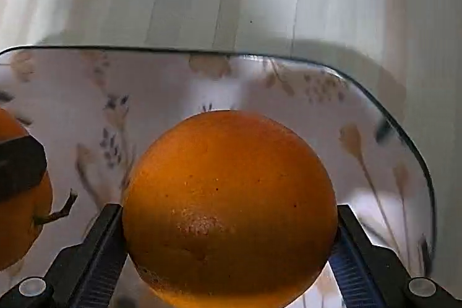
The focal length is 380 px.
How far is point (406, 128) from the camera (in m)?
0.16
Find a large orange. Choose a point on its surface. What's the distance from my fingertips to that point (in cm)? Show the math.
Where the fingertips would meet: at (229, 219), depth ≈ 12.9 cm
Large orange: at (229, 216), depth ≈ 8.6 cm
Forward = object depth - fingertip depth = 8.6 - 12.9 = -4.3 cm
Right of the fingertips ≈ 0.0 cm
Down from the fingertips ≈ -1.3 cm
Distance = √(forward² + right² + down²) = √((-4.3)² + 0.0² + (-1.3)²) = 4.5 cm
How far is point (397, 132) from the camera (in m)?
0.14
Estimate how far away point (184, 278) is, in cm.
8.9
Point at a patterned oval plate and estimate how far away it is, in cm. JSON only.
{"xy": [96, 107], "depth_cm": 18.9}
